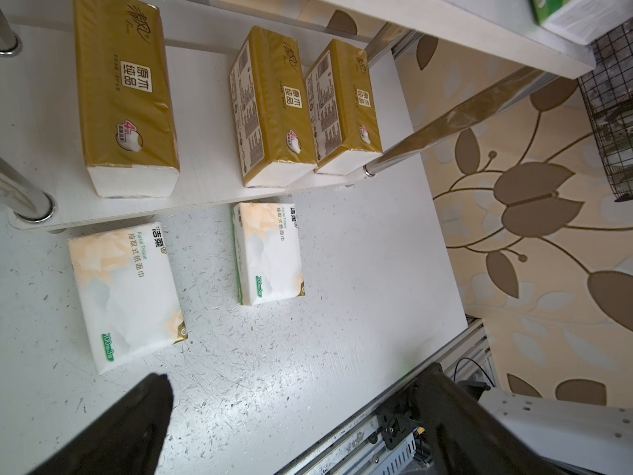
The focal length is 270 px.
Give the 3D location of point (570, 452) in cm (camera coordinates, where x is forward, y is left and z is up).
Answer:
(31.5, -27.8, -22.2)

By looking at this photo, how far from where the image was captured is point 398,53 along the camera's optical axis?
2.532 feet

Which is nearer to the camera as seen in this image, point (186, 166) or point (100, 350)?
point (100, 350)

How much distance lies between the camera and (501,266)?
0.67 meters

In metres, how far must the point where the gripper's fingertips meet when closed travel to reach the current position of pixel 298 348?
0.35

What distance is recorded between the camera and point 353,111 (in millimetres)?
367

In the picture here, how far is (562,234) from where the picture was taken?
22.61 inches

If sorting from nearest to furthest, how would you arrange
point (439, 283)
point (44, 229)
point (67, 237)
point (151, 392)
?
1. point (151, 392)
2. point (44, 229)
3. point (67, 237)
4. point (439, 283)

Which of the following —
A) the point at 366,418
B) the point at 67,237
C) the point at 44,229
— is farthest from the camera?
the point at 366,418

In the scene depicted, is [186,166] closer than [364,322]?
Yes

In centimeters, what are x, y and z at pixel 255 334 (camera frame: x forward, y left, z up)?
(39.3, 9.3, -13.6)

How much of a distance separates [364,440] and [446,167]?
0.62m

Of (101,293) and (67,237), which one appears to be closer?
(101,293)

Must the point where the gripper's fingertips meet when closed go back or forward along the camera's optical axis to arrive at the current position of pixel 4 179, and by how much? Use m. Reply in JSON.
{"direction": "forward", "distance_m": 0.070}

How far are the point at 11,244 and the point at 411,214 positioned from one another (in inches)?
26.34

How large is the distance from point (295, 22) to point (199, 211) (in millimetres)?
455

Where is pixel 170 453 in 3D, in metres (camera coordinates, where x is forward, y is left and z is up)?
(0.312, 0.179, -0.248)

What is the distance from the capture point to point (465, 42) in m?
0.16

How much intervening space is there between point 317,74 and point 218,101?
0.15 meters

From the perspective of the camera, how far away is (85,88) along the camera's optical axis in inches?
7.95

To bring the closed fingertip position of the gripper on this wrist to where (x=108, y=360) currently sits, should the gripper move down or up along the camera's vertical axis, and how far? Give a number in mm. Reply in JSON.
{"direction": "down", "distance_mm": 66}

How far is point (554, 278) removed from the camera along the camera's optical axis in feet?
1.96

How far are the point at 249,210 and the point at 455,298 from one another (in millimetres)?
563

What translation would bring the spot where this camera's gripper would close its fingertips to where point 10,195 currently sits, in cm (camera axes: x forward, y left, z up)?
(8.6, 22.2, 7.9)

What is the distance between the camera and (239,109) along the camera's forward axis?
0.33 m

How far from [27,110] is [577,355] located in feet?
3.15

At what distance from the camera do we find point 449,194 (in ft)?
2.42
